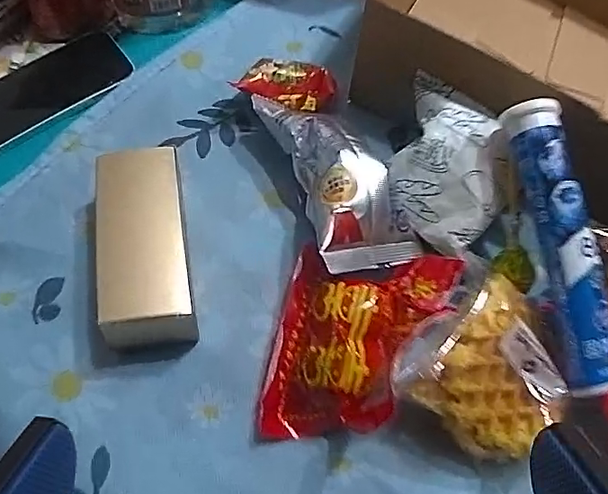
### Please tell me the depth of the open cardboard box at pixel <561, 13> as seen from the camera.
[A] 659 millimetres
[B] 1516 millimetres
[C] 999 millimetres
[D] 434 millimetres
[D]

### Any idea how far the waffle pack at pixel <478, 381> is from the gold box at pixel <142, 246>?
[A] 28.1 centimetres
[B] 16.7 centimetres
[B]

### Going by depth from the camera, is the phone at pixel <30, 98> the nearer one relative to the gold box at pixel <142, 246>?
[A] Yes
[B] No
[B]

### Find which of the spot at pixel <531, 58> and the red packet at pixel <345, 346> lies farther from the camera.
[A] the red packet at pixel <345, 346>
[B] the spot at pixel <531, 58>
[B]

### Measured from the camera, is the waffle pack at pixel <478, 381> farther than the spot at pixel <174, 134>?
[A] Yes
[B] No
[B]

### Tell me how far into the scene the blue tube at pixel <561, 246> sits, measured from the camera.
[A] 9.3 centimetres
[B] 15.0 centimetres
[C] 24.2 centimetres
[C]

